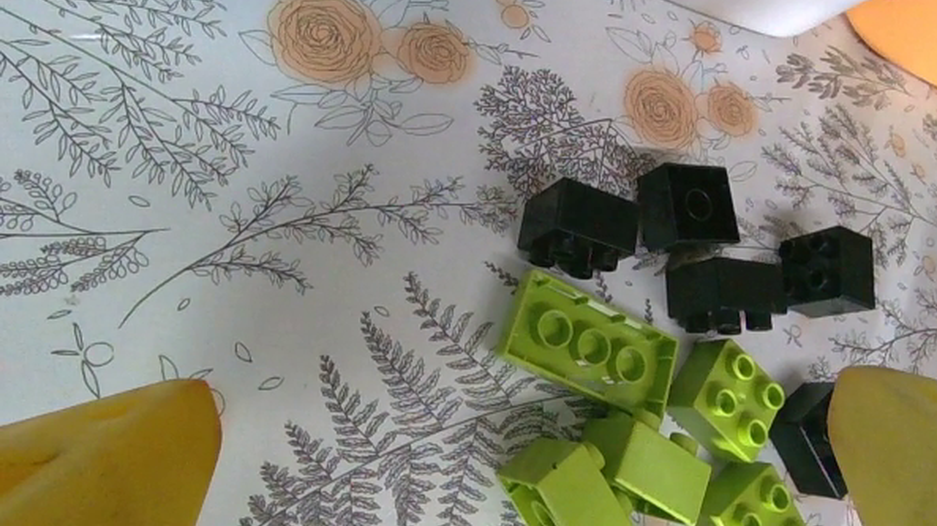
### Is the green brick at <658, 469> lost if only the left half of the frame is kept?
yes

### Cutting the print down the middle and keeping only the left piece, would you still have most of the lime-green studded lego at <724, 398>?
no

